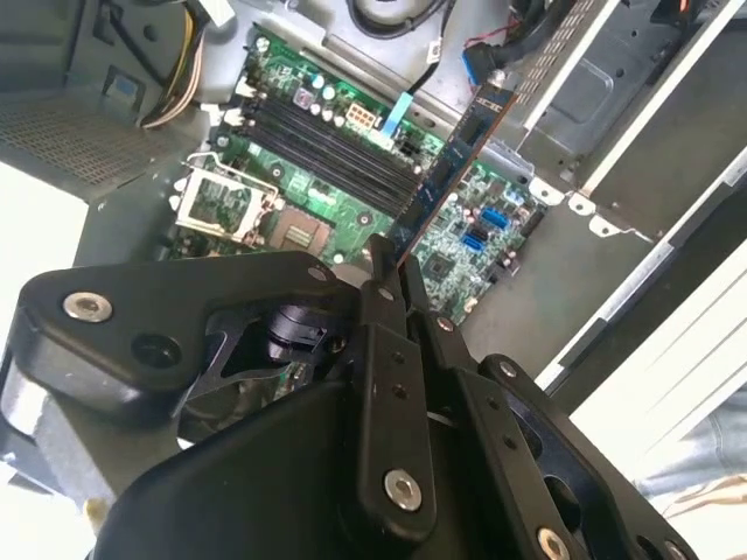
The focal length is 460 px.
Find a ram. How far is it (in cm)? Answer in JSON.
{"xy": [455, 163], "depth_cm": 14.1}
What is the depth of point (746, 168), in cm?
19.4
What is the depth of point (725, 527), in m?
0.779
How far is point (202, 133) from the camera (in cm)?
34.3
